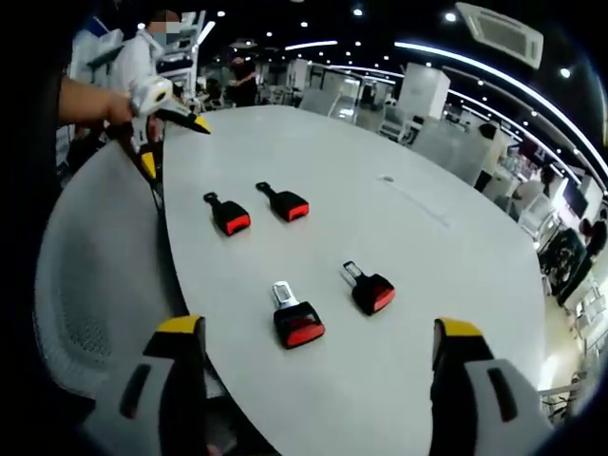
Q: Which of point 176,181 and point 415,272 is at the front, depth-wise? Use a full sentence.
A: Of point 176,181 and point 415,272, the camera is closer to point 415,272.
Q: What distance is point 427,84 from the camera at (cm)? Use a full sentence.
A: The z-distance from the camera to point 427,84 is 243 centimetres.
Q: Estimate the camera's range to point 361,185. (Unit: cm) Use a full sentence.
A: From the lens, point 361,185 is about 51 centimetres away.
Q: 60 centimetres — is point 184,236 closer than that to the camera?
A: Yep
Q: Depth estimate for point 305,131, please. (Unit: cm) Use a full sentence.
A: Point 305,131 appears at a camera distance of 82 centimetres.
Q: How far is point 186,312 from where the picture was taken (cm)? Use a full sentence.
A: In this image, the depth of point 186,312 is roughly 23 centimetres.
